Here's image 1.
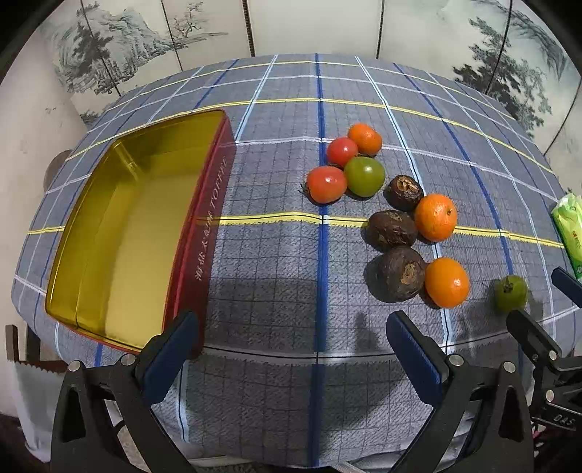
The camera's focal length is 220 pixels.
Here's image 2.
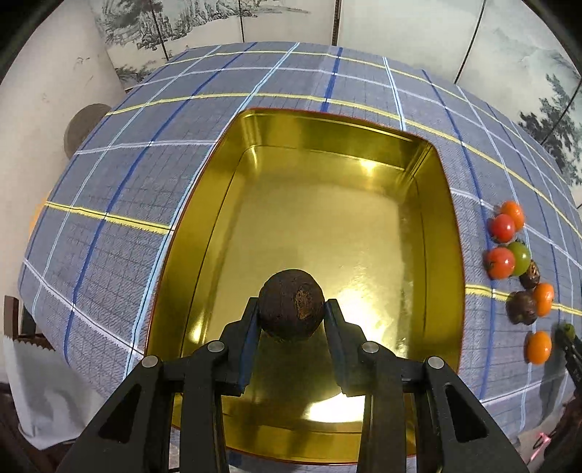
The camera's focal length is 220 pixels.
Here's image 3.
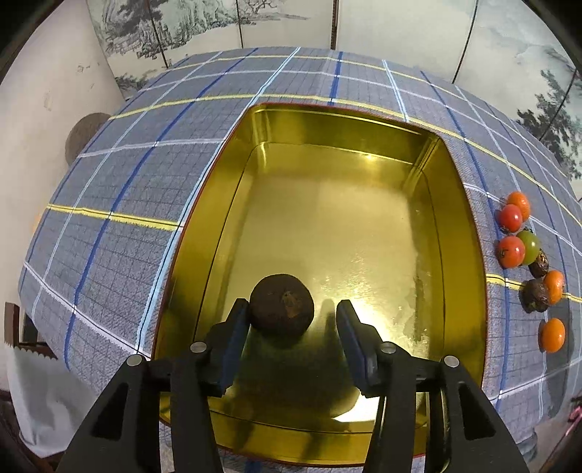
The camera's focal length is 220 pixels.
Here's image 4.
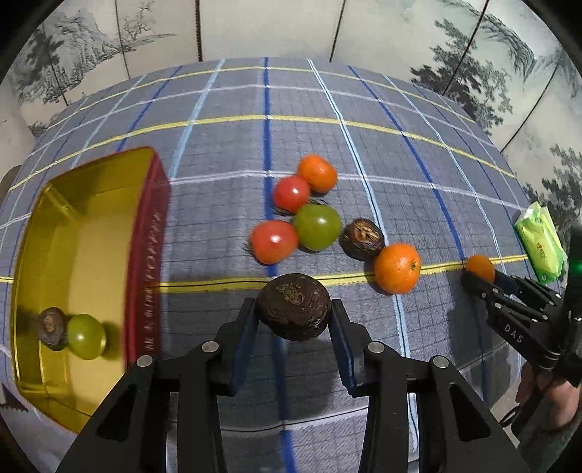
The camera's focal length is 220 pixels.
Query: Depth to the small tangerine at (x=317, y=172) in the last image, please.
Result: about 7.2 in
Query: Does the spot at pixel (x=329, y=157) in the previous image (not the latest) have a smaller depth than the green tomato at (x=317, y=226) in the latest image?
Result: nope
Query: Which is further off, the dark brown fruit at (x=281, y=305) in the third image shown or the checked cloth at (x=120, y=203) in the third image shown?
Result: the checked cloth
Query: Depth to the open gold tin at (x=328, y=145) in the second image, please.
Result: about 7.6 in
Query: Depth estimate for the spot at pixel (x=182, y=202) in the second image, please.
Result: about 7.3 in
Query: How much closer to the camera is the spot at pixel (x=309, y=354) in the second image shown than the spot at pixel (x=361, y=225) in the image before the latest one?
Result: 1.1 in
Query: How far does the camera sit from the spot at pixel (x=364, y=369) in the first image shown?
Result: about 5.2 in
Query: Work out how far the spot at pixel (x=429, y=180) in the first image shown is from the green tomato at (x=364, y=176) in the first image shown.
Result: about 3.8 in
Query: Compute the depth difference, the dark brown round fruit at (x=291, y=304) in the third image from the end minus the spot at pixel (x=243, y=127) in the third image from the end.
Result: about -2.7 in
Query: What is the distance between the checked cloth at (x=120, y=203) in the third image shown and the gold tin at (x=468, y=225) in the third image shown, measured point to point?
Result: about 12.4 in
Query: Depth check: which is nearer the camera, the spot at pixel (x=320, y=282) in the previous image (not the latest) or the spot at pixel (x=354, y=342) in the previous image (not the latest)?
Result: the spot at pixel (x=354, y=342) in the previous image (not the latest)
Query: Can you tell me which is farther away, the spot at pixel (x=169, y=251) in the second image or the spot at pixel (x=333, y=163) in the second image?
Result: the spot at pixel (x=333, y=163) in the second image
